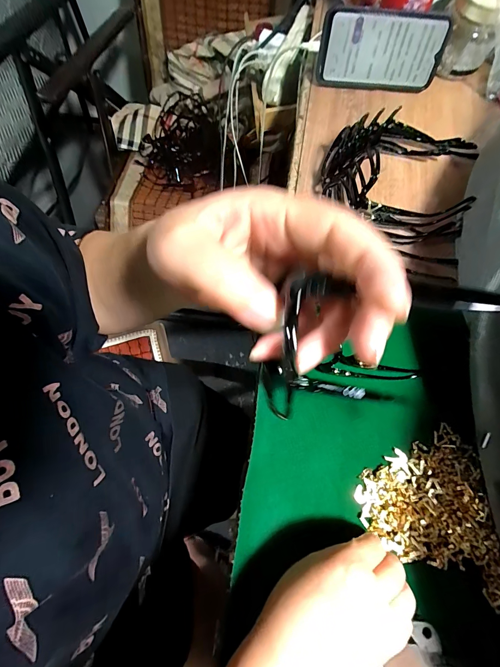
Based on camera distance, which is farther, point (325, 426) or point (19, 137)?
point (19, 137)

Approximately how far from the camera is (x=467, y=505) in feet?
0.899

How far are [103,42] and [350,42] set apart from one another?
603 mm

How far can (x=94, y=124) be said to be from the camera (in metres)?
1.132

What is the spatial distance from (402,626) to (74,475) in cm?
25.0

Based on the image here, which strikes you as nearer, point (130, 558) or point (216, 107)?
point (130, 558)

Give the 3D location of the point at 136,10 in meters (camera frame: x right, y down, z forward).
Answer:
(-0.269, -0.767, 0.721)

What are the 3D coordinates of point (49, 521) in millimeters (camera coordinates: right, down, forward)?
(-123, 115, 189)

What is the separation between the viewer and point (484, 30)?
16.10 inches

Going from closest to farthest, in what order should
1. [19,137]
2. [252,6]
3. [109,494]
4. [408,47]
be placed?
[109,494], [408,47], [252,6], [19,137]

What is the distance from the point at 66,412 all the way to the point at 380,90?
0.556 meters

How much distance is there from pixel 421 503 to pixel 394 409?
8.6cm

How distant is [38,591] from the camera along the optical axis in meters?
0.187

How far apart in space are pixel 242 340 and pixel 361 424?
79.7 cm

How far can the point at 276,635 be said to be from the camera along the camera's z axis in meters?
0.202

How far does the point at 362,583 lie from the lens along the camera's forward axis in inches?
8.24

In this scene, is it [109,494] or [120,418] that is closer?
[109,494]

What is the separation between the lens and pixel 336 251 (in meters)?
0.109

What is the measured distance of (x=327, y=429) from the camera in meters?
0.308

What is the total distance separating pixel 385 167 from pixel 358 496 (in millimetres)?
392

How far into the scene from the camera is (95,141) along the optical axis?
115.5 centimetres

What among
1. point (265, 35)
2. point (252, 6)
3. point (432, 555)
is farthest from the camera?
point (252, 6)

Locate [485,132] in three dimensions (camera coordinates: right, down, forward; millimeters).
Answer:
(327, -279, 418)
